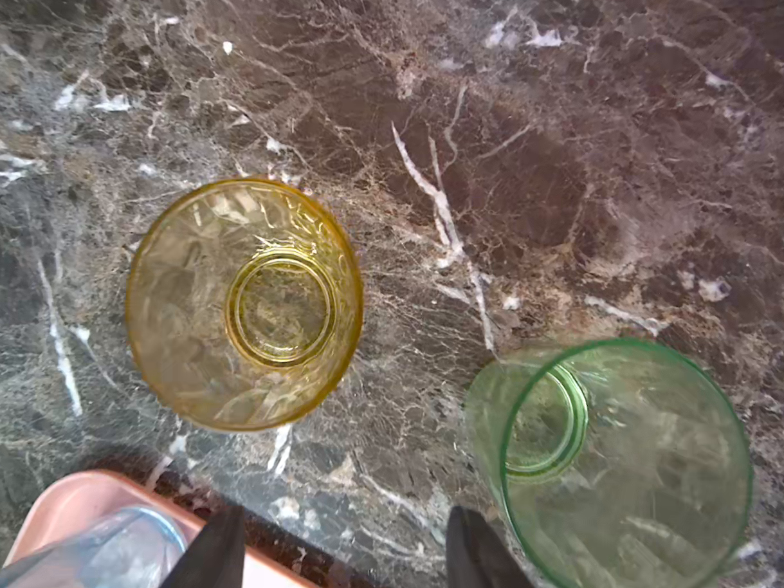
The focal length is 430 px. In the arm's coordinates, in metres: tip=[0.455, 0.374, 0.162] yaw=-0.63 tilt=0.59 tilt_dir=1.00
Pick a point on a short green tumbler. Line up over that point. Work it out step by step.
Short green tumbler: pixel (606, 430)
Spot straight below the gripper: (348, 421)
Error right in the image ≈ 0.138 m
Error up in the image ≈ -0.004 m
Image right, in the arm's axes = (cos(yaw), sin(yaw)) = (cos(-0.63), sin(-0.63)) = (0.808, -0.589)
Image up, in the arm's axes = (-sin(yaw), cos(yaw)) = (0.589, 0.808)
Move = error right · image right + error up · image up = 0.138 · (0.808, -0.589) + (-0.004) · (0.589, 0.808) = (0.109, -0.085) m
Target = tip + move = (0.455, 0.374) + (0.109, -0.085) = (0.564, 0.289) m
Distance to move = √(0.109² + (-0.085)²) = 0.138 m
Lined up already (within 0.02 m)? 0.138 ≥ 0.02, so no
